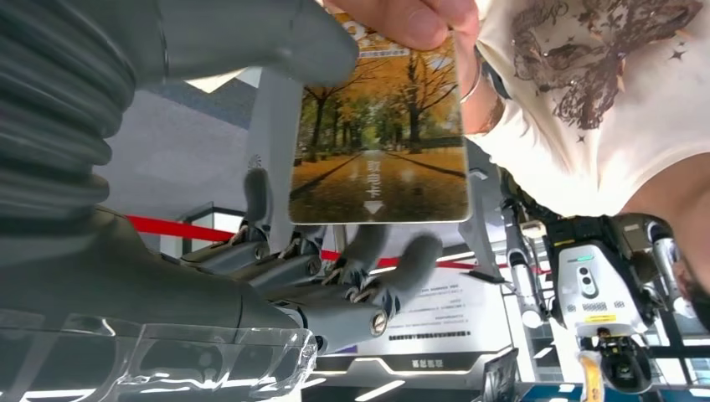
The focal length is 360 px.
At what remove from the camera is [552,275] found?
5.636 feet

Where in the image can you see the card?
(380, 146)
